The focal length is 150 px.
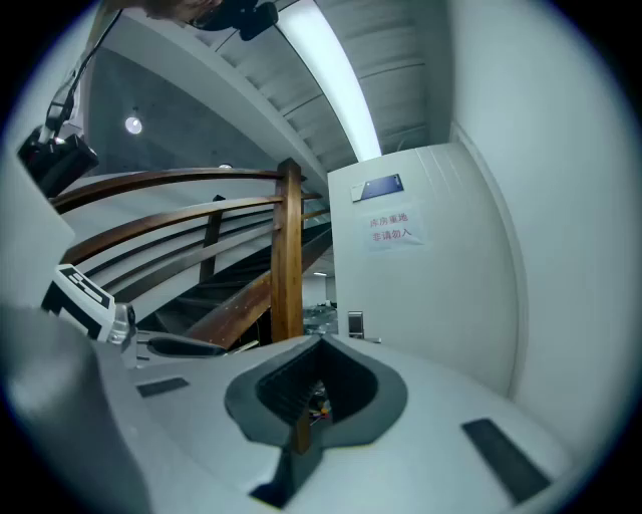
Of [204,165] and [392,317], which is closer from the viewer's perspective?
[392,317]

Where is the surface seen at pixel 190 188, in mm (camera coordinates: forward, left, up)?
(1454, 1671, 874)

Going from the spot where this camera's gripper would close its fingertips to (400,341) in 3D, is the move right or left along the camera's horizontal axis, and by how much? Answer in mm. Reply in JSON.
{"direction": "right", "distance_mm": 347}

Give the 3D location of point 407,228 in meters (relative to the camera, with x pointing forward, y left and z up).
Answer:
(0.644, -0.397, 0.135)

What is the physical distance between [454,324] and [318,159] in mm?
1655

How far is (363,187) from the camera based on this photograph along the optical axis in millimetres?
779

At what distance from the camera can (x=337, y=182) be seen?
0.86 metres

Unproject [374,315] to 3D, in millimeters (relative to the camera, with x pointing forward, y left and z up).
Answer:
(640, -236, -264)

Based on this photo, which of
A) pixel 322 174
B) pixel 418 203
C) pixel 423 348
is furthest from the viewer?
pixel 322 174

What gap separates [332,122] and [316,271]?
265.9 cm

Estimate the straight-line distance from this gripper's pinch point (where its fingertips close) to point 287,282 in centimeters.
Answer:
78.7

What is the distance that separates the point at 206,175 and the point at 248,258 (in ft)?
4.97

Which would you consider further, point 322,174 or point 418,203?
point 322,174

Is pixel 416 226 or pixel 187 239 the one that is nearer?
pixel 416 226

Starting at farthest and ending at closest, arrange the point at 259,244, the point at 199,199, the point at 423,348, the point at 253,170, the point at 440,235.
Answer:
the point at 259,244 > the point at 199,199 > the point at 253,170 > the point at 440,235 > the point at 423,348

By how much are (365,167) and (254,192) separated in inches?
87.35

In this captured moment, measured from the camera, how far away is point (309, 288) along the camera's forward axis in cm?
304.7

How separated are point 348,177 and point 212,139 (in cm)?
186.3

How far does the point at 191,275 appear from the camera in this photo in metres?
1.44

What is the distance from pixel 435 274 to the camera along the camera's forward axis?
1.827 ft

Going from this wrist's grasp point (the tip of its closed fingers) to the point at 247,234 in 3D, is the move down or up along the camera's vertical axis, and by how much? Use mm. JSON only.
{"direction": "up", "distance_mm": 170}

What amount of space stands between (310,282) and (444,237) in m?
2.74

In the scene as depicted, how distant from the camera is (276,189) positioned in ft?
3.49

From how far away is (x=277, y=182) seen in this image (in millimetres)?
1081

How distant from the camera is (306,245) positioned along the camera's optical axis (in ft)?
4.55

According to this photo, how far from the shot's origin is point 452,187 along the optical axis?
56.7cm

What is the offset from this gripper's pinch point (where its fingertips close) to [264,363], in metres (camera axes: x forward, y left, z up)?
(-0.039, 0.024, -0.003)
